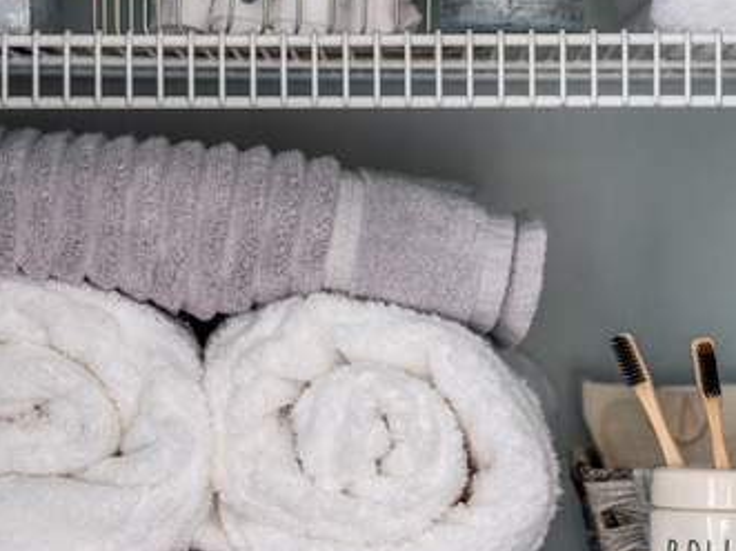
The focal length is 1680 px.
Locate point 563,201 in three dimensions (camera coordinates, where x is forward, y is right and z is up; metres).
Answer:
(1.29, 0.15, 0.06)

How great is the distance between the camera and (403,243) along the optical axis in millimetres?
1037

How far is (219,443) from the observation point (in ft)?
3.36

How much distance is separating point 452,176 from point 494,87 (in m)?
0.08

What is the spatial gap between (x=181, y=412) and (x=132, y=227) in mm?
117

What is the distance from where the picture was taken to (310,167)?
1.05 meters

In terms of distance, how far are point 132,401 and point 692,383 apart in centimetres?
46

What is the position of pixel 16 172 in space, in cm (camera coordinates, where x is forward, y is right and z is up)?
(104, -21, 6)

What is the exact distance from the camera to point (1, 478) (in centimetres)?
103

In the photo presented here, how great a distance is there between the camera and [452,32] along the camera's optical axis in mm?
1026

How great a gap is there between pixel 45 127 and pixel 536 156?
14.8 inches

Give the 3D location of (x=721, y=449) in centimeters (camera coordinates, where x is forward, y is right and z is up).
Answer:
(100, 21, -10)

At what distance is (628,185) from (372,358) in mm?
353

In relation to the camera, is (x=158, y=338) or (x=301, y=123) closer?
(x=158, y=338)

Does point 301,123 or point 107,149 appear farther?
point 301,123

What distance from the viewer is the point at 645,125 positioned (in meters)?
1.30

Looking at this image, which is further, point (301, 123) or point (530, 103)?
point (301, 123)

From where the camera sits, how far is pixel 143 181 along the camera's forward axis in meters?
1.03

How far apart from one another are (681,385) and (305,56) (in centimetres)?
42

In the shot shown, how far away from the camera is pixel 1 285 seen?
3.42 ft

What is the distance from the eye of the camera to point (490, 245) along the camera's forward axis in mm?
1041
